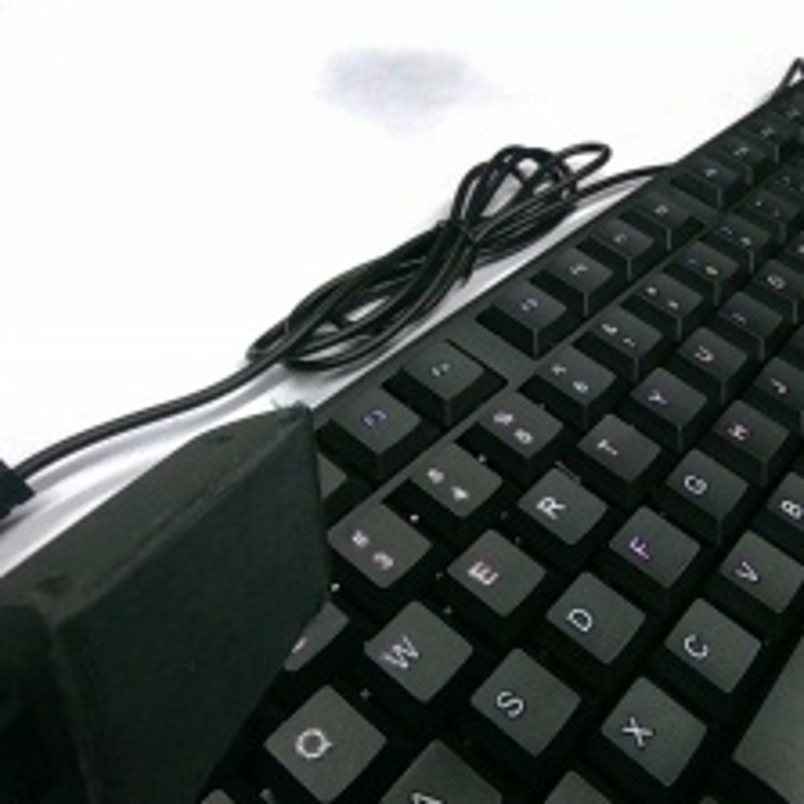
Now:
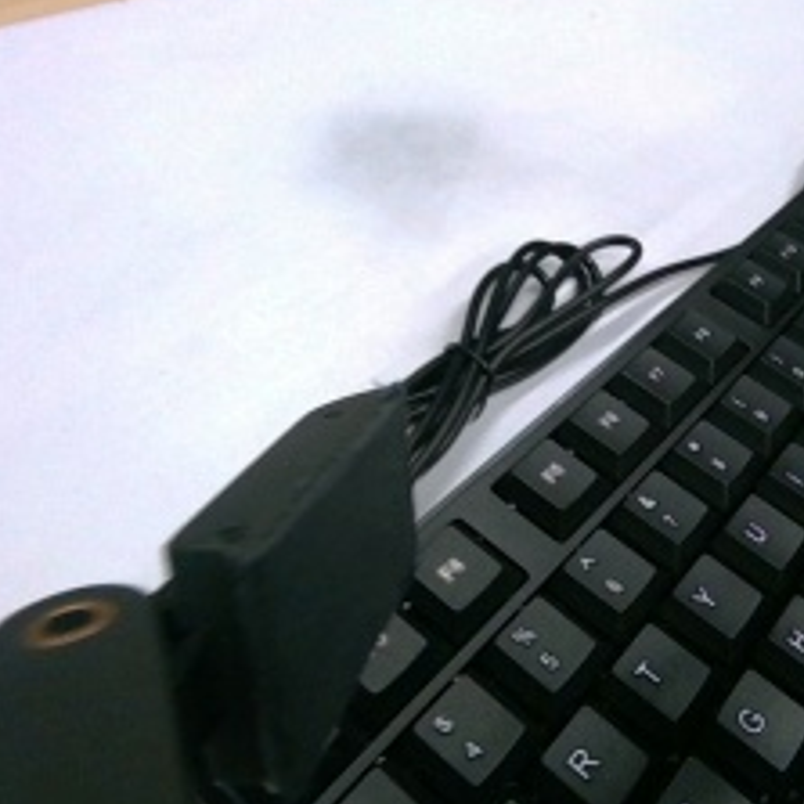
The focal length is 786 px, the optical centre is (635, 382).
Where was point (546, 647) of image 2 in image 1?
[521, 427]
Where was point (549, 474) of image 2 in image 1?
[526, 306]
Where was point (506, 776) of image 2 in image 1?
[487, 517]
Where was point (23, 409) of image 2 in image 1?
[61, 270]
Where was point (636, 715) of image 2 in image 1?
[597, 481]
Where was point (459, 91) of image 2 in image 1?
[446, 33]
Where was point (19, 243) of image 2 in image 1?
[50, 144]
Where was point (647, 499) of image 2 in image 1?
[609, 327]
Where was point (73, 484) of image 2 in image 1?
[108, 327]
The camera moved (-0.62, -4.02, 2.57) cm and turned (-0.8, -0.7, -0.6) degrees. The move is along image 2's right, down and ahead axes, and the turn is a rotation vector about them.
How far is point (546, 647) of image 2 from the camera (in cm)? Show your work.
Match in image 1: (521, 427)
Lens distortion: small
Without the rotation = (521, 427) rotated by (0.8, 0.7, 0.6) degrees = (530, 415)
Disparity in y = 415 − 647 = -232 px
Pixels from centre = 415 − 382 = 33 px
Depth = (focal length × move down − pixels from centre × move ahead) ÷ disparity = (786 × (-4.02) − 33 × 2.57) ÷ (-232) = (-3159.72 − 84.81) ÷ (-232) = -3244.53 ÷ (-232) = 14.0 cm
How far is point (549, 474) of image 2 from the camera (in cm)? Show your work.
Match in image 1: (526, 306)
Lens distortion: small
Without the rotation = (526, 306) rotated by (0.8, 0.7, 0.6) degrees = (536, 294)
Disparity in y = 294 − 474 = -180 px
Pixels from centre = 294 − 382 = -88 px
Depth = (focal length × move down − pixels from centre × move ahead) ÷ disparity = (786 × (-4.02) − (-88) × 2.57) ÷ (-180) = (-3159.72 − (-226.16)) ÷ (-180) = -2933.56 ÷ (-180) = 16.3 cm
